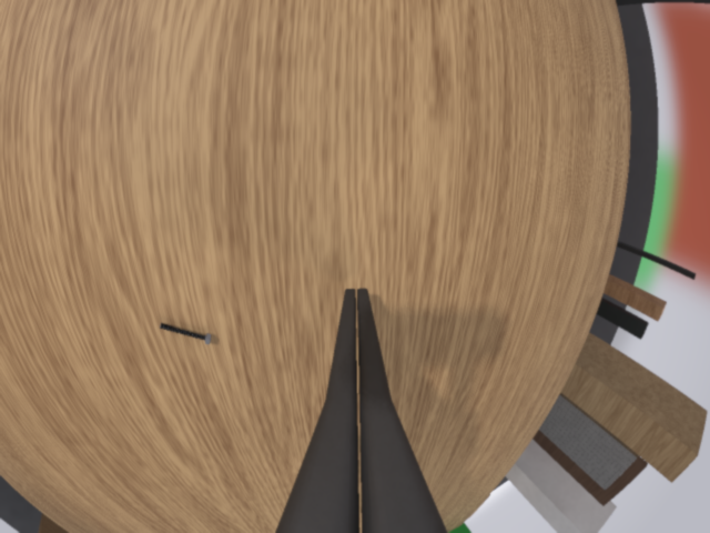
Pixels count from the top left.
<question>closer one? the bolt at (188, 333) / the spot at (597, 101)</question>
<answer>The nearer one is the bolt at (188, 333).</answer>
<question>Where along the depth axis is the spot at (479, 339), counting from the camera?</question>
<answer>Roughly 18.7 centimeters from the viewpoint.</answer>
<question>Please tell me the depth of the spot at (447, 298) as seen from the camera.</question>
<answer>The camera is 15.9 centimeters from the spot at (447, 298).</answer>
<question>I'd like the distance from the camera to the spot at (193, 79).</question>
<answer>Roughly 7.8 centimeters.</answer>
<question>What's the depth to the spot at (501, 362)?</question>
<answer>Estimated at 21.4 centimeters.</answer>
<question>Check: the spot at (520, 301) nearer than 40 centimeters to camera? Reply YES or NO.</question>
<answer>YES</answer>
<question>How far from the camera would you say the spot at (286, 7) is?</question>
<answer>7.8 centimeters or so.</answer>
